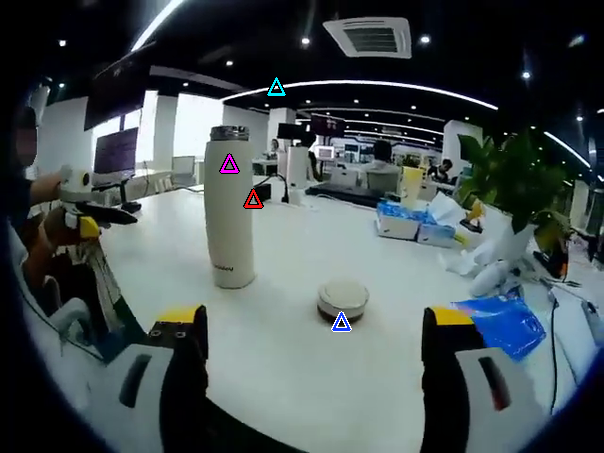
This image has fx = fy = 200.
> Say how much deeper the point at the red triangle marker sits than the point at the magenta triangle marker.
55.3 centimetres
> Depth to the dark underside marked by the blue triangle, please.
22.3 centimetres
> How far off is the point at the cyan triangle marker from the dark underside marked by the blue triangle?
495.6 centimetres
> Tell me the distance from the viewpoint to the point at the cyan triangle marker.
385.4 centimetres
